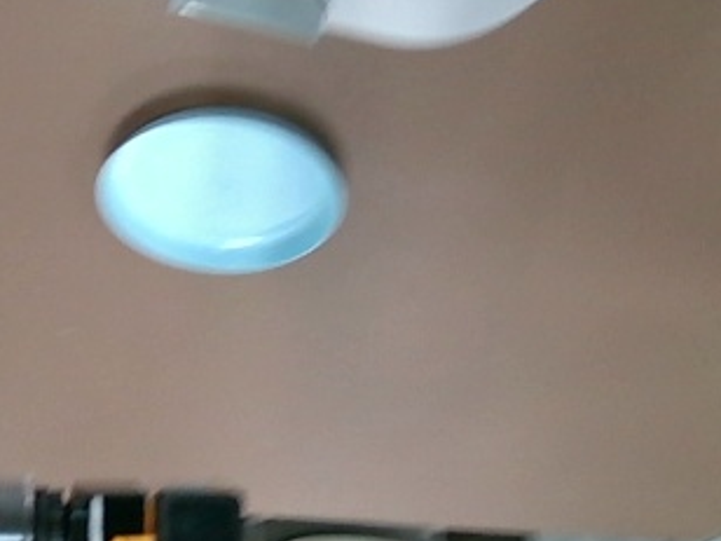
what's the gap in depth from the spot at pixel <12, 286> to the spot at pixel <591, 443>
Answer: 11.8 inches.
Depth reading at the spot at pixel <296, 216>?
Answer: 29.2 inches.
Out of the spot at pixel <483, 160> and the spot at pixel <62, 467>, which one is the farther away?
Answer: The spot at pixel <62, 467>.
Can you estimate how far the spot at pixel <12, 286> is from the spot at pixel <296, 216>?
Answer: 11.8 inches.
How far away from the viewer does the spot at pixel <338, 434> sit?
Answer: 43.8 inches.
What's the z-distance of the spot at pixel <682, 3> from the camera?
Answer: 22.8 inches.
